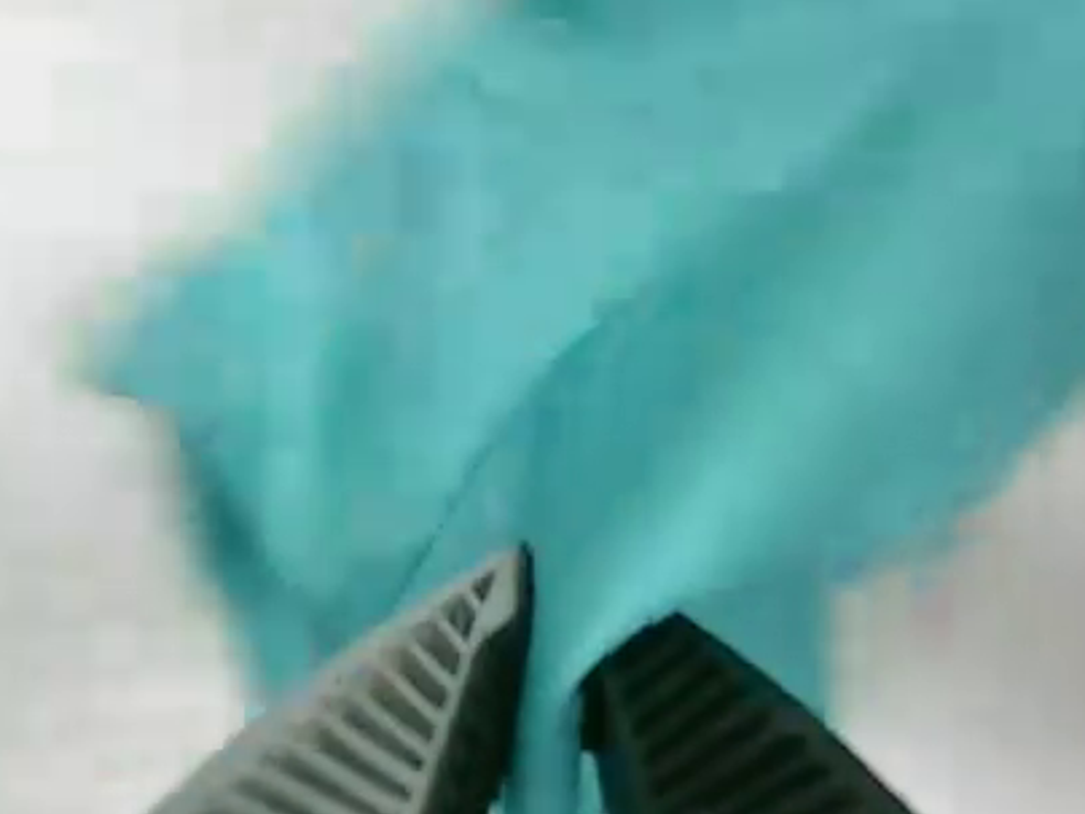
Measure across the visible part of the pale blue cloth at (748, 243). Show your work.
True size ≈ 13.2 cm
Endpoints: (474, 18), (1010, 458)
Size in pixels = √((1010 - 474)² + (458 - 18)²) = 693 px
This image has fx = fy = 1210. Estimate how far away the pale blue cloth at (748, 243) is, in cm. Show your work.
Depth = focal length × true size / size in pixels = 1210 × 13.2 / 693 = 23.0 cm
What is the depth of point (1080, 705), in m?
0.243
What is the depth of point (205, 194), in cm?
24.8
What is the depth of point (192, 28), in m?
0.241
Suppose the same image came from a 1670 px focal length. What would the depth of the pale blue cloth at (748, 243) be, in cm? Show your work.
Depth = focal length × true size / size in pixels = 1670 × 13.2 / 693 = 31.8 cm
